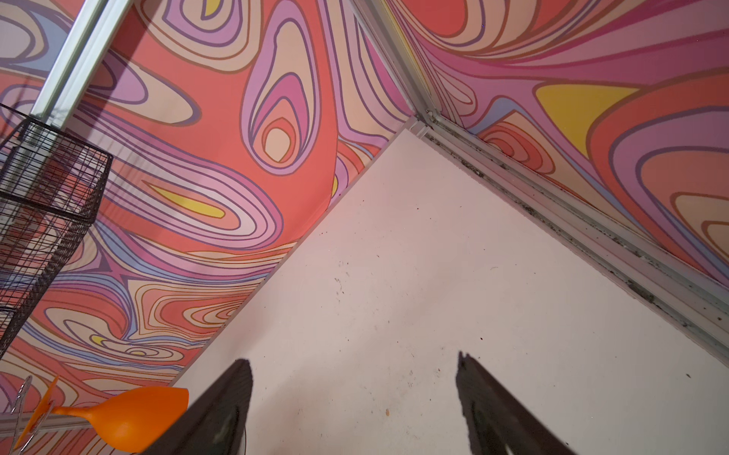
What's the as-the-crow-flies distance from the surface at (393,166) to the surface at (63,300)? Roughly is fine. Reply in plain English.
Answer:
roughly 29 inches
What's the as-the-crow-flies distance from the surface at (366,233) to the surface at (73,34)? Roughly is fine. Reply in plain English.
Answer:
roughly 19 inches
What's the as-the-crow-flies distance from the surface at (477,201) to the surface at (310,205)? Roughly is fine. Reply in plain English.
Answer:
roughly 15 inches
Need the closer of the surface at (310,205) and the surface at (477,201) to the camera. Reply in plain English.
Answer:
The surface at (477,201) is closer.
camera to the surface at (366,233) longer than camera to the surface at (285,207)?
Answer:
Nope.
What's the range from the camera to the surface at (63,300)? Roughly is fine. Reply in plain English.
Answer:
Depth: 21 inches.
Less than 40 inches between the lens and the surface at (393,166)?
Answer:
Yep.
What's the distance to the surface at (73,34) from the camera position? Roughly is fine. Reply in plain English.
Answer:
I'd say 12 inches.
